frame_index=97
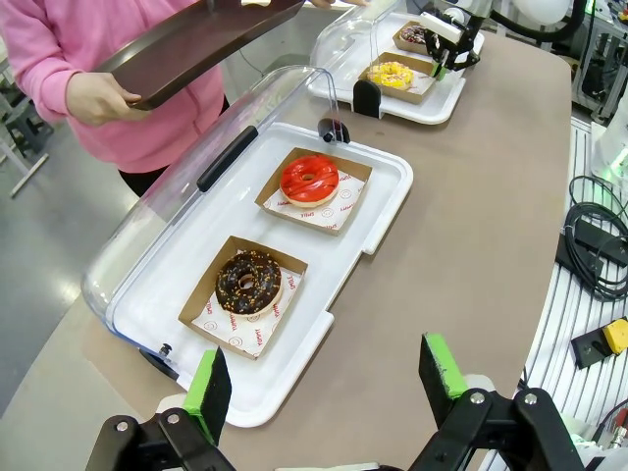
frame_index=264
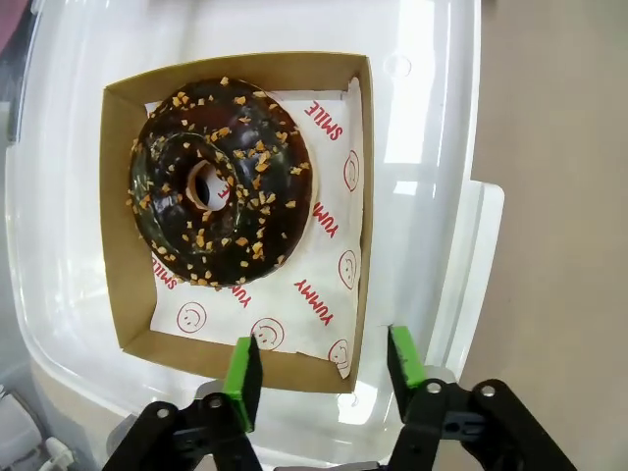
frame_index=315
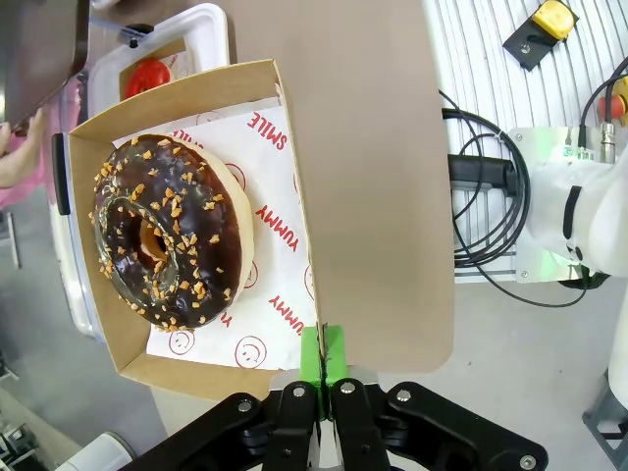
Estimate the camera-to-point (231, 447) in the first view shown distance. 37.7 cm
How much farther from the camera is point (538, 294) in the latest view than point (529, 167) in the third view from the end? 55.3 cm
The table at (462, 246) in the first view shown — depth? 48.3 cm
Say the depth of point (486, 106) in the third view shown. 47.5 cm
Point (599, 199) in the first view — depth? 64.6 cm
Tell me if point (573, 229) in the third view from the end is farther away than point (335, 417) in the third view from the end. Yes
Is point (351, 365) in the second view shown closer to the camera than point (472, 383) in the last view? Yes
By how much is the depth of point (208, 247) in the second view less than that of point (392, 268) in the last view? 27.9 cm
